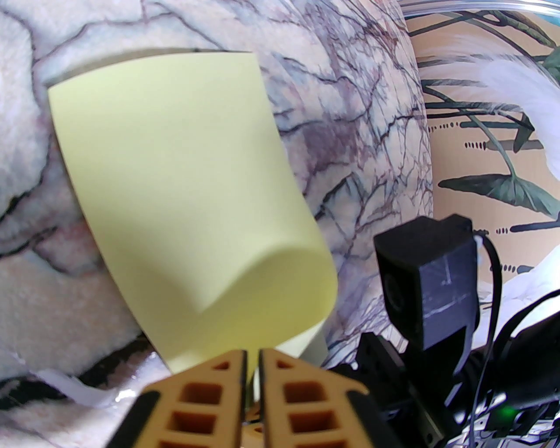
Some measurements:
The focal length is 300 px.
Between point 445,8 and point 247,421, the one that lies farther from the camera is point 445,8.
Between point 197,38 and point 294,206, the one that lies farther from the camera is point 294,206.
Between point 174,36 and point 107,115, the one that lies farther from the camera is point 174,36.
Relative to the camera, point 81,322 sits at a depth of 7.5 cm.
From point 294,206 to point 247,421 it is 11.4 cm.
